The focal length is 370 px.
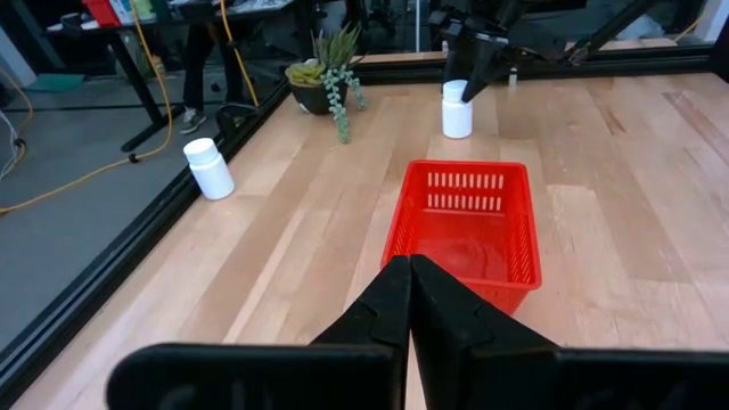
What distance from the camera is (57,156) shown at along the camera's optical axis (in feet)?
8.470

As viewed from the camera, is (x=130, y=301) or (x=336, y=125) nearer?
(x=130, y=301)

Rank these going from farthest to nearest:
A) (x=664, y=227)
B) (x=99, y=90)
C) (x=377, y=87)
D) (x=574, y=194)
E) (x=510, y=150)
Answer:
(x=99, y=90) > (x=377, y=87) > (x=510, y=150) > (x=574, y=194) > (x=664, y=227)

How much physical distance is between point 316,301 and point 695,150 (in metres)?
0.468

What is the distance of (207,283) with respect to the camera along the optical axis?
36.8 centimetres

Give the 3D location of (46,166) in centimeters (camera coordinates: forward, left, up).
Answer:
(248.9, 219.7, 28.6)

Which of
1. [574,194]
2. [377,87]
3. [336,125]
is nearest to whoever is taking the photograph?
[574,194]

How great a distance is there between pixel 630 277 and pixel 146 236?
1.594ft

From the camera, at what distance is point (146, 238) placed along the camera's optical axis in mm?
411

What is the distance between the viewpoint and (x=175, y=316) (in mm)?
341

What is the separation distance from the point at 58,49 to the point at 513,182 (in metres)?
4.718

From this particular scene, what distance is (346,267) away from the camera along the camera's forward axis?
36.5cm

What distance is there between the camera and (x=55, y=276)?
1628 millimetres

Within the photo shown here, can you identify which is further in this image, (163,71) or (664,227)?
(163,71)

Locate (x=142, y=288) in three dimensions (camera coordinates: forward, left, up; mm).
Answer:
(373, 229, -81)

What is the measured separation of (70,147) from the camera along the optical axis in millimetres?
2676

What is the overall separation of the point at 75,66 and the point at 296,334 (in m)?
4.636

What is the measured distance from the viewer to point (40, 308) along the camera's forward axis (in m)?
1.492

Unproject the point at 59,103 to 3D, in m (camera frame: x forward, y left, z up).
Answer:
(3.498, 2.956, 1.014)

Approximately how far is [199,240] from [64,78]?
14.970 ft

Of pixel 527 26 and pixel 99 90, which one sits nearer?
pixel 527 26

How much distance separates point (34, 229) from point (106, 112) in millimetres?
1607

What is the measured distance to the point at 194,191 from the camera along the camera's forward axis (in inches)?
18.92
